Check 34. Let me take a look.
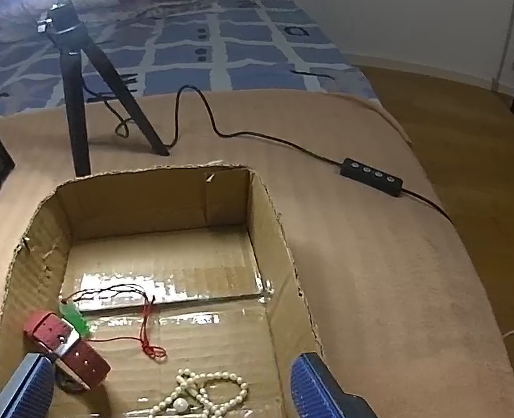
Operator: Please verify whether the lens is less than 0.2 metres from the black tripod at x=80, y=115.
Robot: No.
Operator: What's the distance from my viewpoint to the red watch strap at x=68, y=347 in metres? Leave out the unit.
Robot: 0.176
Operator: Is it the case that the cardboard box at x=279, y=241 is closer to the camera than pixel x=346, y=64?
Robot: Yes.
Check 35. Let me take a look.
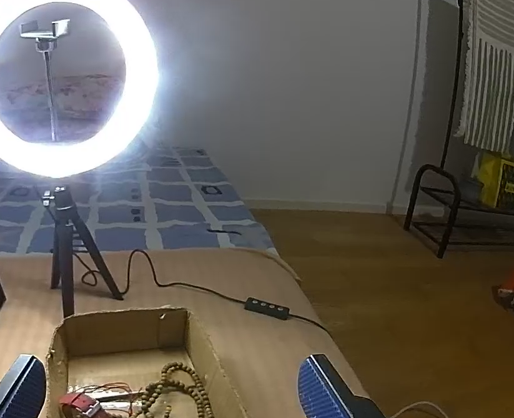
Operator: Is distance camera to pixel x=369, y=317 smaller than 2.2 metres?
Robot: Yes.
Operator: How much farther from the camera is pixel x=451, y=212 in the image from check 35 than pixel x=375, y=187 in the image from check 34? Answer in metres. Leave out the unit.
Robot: 1.240
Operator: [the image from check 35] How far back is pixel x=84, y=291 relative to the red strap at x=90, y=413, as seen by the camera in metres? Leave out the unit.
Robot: 0.273
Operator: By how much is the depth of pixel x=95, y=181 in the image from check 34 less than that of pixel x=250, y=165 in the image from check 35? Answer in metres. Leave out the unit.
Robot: 1.586
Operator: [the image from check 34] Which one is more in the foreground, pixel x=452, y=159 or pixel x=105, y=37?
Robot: pixel x=105, y=37
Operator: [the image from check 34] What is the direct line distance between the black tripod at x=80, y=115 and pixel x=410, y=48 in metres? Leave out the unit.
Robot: 1.653
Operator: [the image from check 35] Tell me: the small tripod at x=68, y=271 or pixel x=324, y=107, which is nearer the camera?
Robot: small tripod at x=68, y=271
